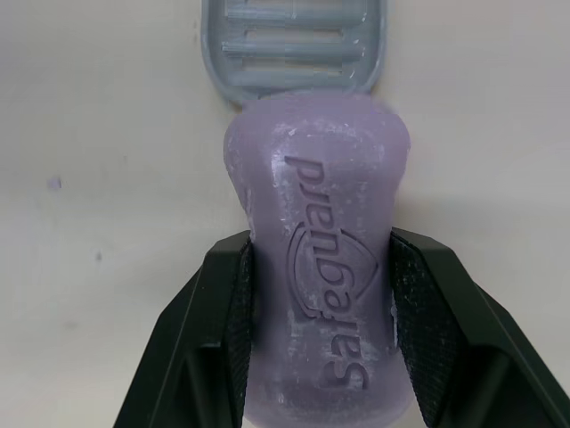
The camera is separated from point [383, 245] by 8.4 cm.
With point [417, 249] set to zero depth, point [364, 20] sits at 3.1 cm.
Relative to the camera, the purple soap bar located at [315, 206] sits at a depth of 8.0 cm.
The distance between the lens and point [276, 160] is 8.0 cm.
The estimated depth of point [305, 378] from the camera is 8.1 cm.
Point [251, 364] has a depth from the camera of 8.5 cm.
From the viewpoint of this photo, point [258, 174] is 8.1 cm away.
